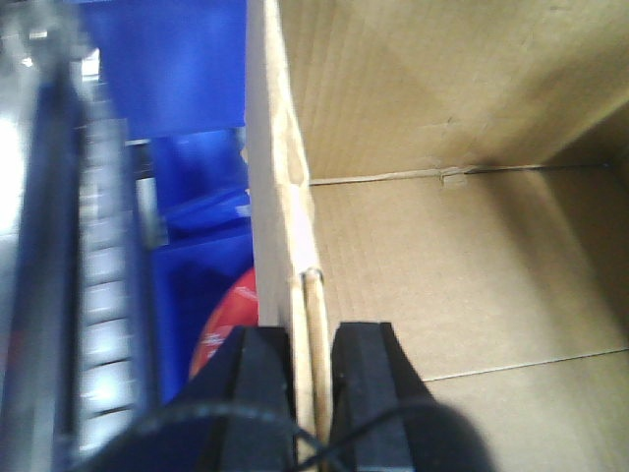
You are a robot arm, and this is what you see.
Operator: Looking at this photo, what's the depth of the point at (617, 372)? Roughly is fine. Use a full sentence.
Robot: From the viewpoint of this photo, the point at (617, 372) is 325 millimetres away.
Operator: Looking at this photo, what's the depth of the point at (426, 406)? Roughly is fine. Use a full sentence.
Robot: The range from the camera to the point at (426, 406) is 81 millimetres.
Operator: What is the direct line distance between the point at (426, 406) and the point at (545, 432)? Roughly is fine. Use a full sentence.
Robot: Taking depth into account, the point at (426, 406) and the point at (545, 432) are 269 millimetres apart.
